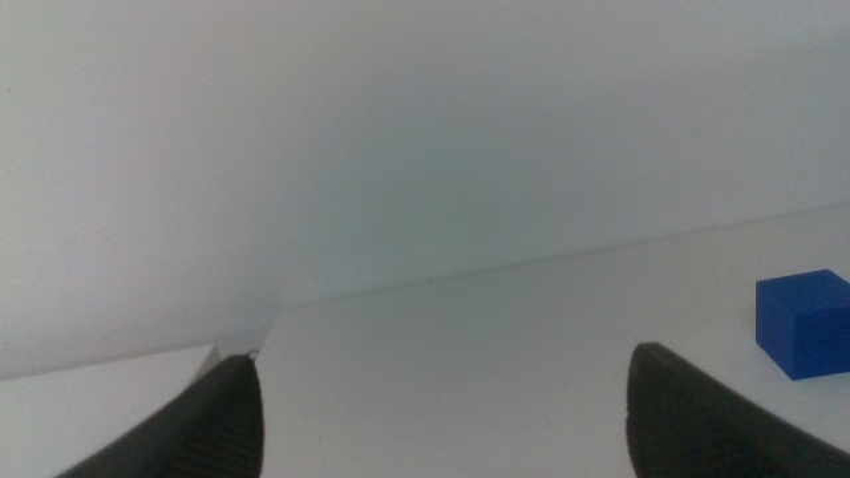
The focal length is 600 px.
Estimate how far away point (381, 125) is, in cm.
59.3
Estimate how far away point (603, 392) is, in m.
0.420
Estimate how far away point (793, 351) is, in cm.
38.7
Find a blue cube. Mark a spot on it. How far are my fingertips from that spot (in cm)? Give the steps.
Where the fingertips would meet: at (450, 386), depth ~ 11.9 cm
Blue cube: at (804, 323), depth ~ 38.0 cm
Ahead = object depth - fingertip depth = 38.0 - 11.9 = 26.1 cm
Right of the fingertips ~ 23.1 cm
Down from the fingertips ~ 2.3 cm
Straight-line distance = sqrt(ahead**2 + right**2 + down**2) = sqrt(26.1**2 + 23.1**2 + 2.3**2) = 34.9 cm
